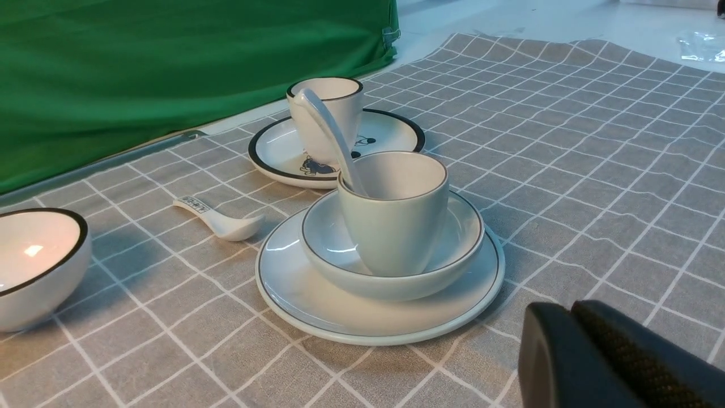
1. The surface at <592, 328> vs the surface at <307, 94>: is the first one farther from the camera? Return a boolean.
false
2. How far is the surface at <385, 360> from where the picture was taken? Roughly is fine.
It's about 31 centimeters away.
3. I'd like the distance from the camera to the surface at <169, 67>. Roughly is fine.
Its depth is about 62 centimeters.
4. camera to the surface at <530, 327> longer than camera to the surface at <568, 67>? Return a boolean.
false
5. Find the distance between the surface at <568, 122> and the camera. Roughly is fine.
The camera is 62 centimeters from the surface at <568, 122>.
